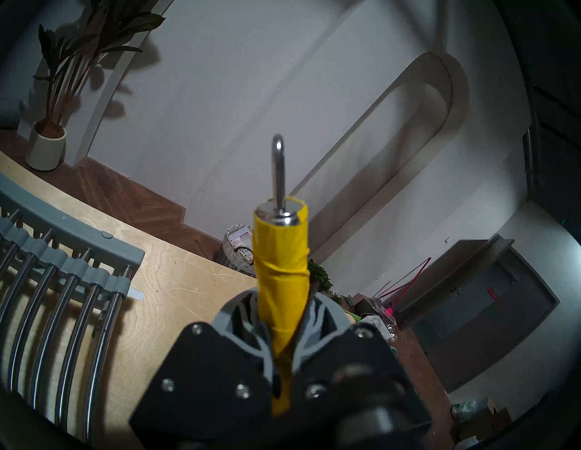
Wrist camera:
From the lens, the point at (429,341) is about 3.78 m away.
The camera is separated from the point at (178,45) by 1.08 m.
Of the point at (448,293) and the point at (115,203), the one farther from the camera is the point at (448,293).
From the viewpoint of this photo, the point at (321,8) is 1.11 m away.
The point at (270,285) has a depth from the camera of 0.08 m.
